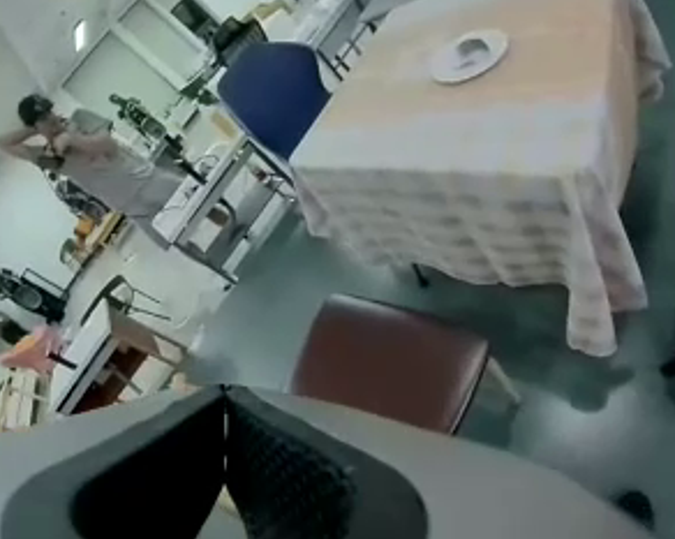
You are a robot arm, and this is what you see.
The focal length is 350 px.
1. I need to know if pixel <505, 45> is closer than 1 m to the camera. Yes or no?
yes
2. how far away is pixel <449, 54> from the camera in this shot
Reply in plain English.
Somewhere near 0.613 m.
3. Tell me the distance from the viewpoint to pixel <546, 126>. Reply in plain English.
Roughly 0.434 m from the viewpoint.
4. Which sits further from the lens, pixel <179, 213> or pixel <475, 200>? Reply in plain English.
Pixel <179, 213> is further away.
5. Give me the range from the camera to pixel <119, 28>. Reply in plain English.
Close to 3.597 m.
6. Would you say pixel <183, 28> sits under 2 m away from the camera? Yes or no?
no
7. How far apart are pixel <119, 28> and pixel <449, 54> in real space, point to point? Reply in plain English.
I'd say 5.358 m.
